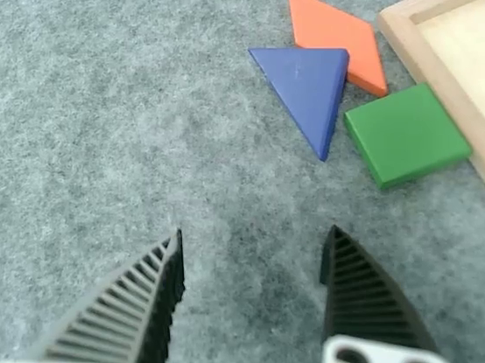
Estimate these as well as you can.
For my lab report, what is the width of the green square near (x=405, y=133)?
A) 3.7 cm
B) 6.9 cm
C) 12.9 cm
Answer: A
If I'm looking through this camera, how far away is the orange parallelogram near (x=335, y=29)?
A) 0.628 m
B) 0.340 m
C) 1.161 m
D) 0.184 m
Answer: D
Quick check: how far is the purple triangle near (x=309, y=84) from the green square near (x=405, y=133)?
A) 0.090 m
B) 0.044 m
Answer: B
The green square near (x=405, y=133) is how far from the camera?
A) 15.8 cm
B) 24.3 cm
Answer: A
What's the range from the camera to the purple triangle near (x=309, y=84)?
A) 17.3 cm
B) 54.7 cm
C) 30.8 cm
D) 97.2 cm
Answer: A
